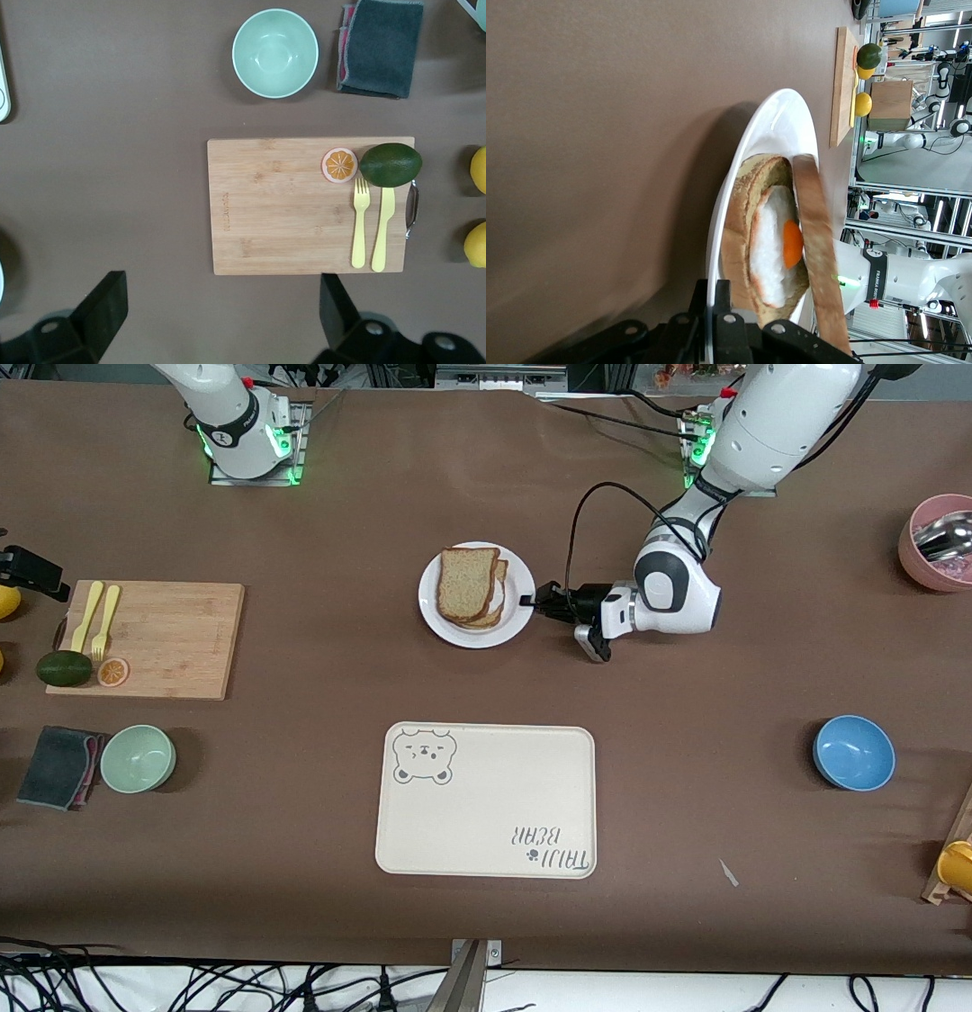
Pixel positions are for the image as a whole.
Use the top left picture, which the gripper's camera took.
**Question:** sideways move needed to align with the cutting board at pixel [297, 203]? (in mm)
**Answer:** right 96

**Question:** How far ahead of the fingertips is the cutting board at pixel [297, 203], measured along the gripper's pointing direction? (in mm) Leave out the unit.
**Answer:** 375

